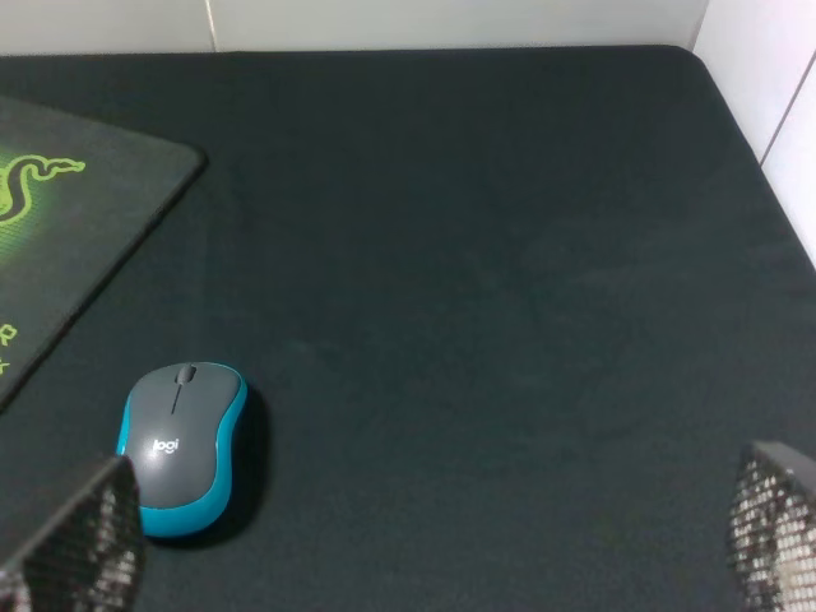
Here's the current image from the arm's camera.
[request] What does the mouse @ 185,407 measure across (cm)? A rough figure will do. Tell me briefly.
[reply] Edge to edge, the mouse @ 185,407 spans 5 centimeters.
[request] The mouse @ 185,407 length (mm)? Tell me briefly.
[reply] A ruler laid along the mouse @ 185,407 would read about 88 millimeters.
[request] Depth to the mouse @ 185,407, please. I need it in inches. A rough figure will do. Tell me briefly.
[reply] In camera coordinates, the mouse @ 185,407 has a depth of 15 inches.
